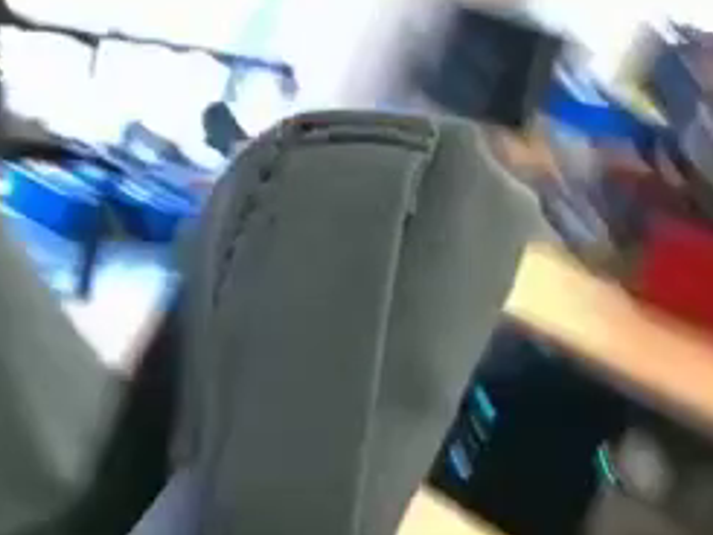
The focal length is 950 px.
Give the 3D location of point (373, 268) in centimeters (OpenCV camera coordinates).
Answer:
(0.1, 0.0, 7.8)

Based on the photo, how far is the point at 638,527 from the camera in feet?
9.244

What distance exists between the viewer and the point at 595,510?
286.9 cm

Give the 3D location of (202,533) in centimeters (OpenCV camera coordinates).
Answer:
(-1.3, 2.3, 8.0)

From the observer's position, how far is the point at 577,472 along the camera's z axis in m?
2.882

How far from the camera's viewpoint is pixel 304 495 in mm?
76

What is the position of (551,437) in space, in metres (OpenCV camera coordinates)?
(0.554, 0.506, 2.915)

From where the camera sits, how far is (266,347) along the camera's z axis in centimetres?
7.8

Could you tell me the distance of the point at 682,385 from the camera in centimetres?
228.4

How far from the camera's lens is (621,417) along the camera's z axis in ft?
9.270

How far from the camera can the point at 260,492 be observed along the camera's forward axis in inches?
3.01

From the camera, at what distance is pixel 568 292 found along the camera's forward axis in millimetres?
2723
